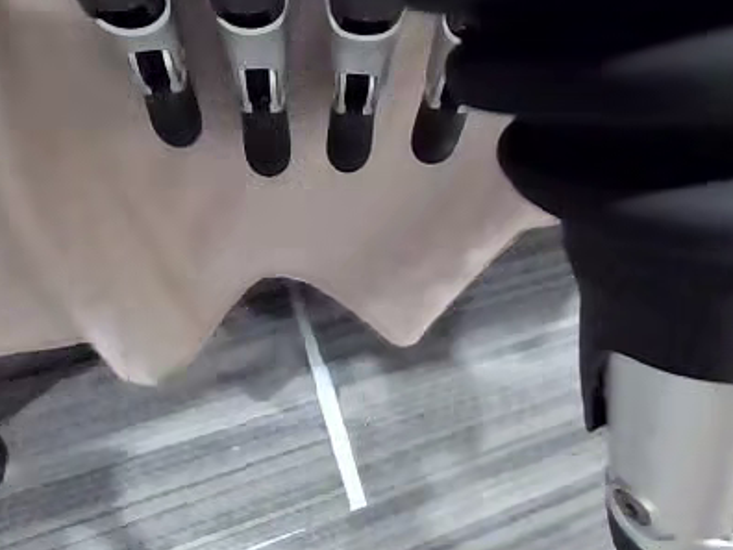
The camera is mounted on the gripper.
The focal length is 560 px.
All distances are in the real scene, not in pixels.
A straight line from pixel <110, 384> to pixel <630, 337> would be 58.5 cm long.
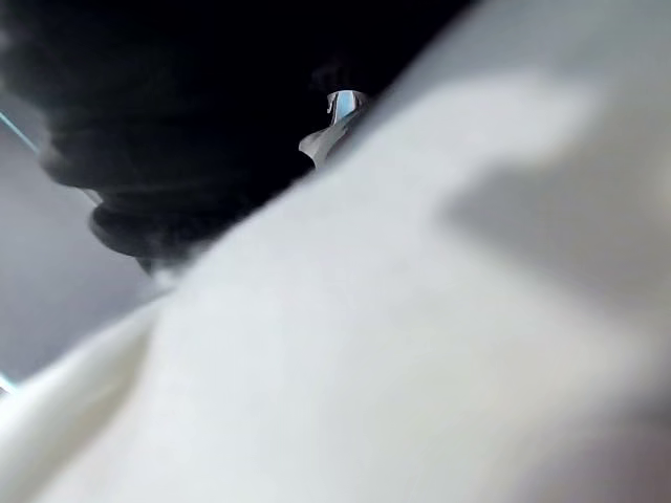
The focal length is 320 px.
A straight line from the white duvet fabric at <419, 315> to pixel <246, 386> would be 2.4 cm long.
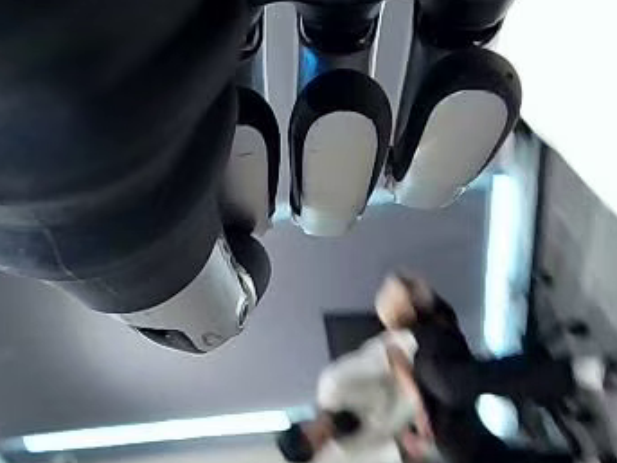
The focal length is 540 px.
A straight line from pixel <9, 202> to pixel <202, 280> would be 5.2 cm long.
